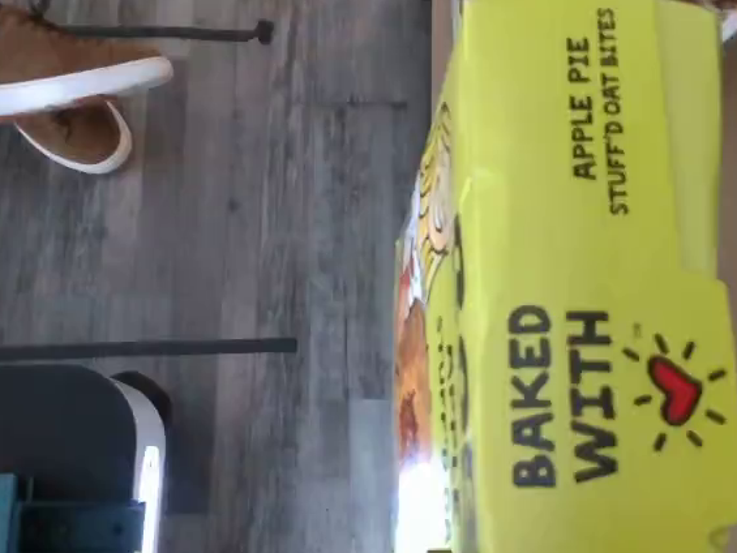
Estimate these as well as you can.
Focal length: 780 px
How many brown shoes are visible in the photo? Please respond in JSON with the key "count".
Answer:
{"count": 2}
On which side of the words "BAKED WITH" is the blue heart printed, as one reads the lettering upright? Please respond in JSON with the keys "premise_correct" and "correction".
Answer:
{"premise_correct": false, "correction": "The heart printed on the box is red, not blue; it appears below the words when the lettering is read upright."}
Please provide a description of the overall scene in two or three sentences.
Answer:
A yellow food box labelled "Apple Pie Stuff'd Oat Bites" fills much of the right side of the view, above a floor of grey wood-look planks. Brown footwear with white soles appears at the upper left, and a dark object with a pale, shiny edge is at the lower left. Dark, thin bars also extend inward from the left side.
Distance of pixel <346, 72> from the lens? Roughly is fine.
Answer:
115 centimeters
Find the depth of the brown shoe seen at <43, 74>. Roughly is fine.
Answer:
96 centimeters
